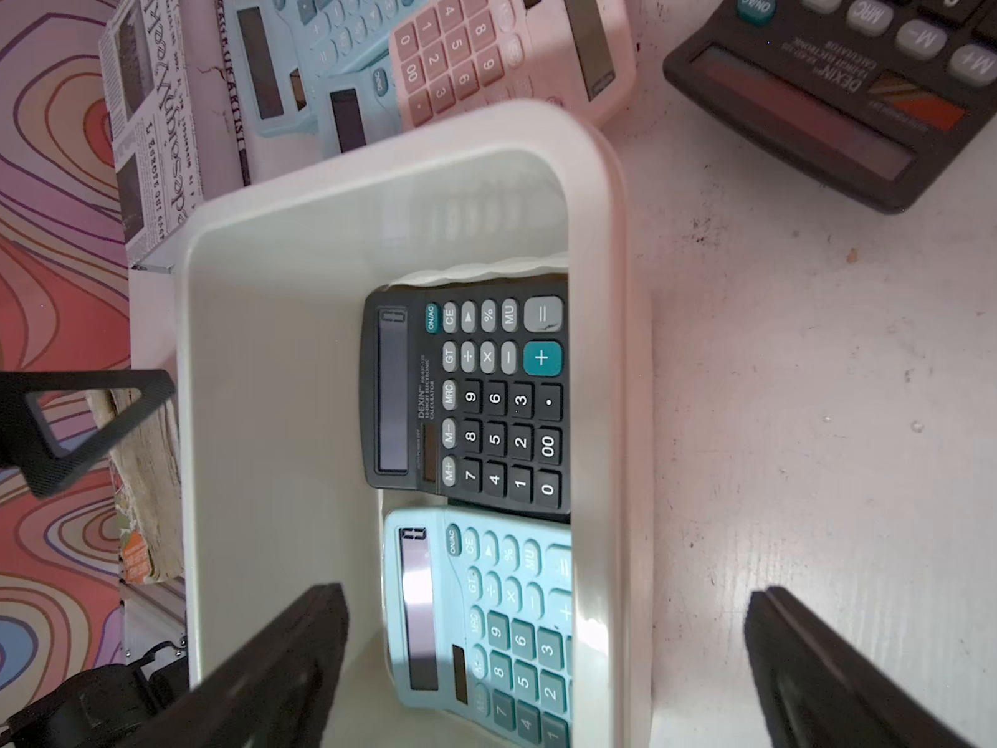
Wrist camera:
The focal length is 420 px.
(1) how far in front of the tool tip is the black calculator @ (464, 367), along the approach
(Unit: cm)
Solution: The black calculator @ (464, 367) is 15.4 cm ahead.
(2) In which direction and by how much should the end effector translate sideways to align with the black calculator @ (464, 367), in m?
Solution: About 0.054 m left, I think.
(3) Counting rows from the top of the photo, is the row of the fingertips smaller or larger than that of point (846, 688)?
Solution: The row number is smaller for the fingertips.
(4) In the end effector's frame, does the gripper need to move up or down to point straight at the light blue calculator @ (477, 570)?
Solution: Move the gripper down.
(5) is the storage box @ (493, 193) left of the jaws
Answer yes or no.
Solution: yes
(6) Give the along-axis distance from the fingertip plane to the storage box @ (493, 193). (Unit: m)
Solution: Around 0.091 m to go.
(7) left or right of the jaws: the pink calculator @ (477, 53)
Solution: Left!
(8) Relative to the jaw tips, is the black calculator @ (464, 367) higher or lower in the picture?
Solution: The black calculator @ (464, 367) is higher in the picture.
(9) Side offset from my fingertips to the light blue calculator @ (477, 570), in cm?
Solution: From here, 4.6 cm left.
